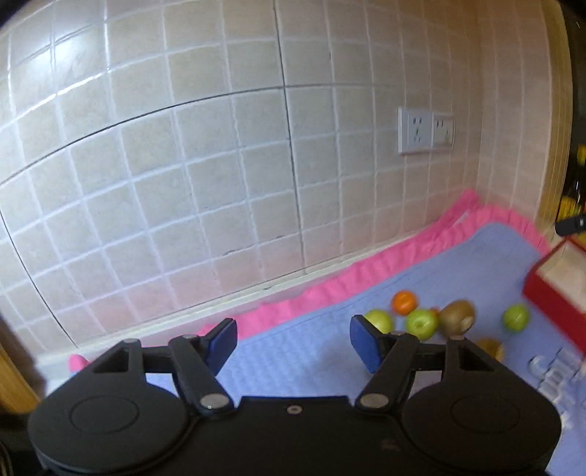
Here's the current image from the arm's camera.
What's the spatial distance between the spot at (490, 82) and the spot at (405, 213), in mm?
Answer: roughly 418 millimeters
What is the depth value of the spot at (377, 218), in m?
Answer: The depth is 0.495 meters.
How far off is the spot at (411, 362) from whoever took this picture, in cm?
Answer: Approximately 7.6 centimeters.
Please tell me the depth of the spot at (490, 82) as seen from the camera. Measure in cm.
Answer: 42.2 centimeters.
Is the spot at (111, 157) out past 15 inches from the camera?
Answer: no
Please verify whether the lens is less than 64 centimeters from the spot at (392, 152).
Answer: yes
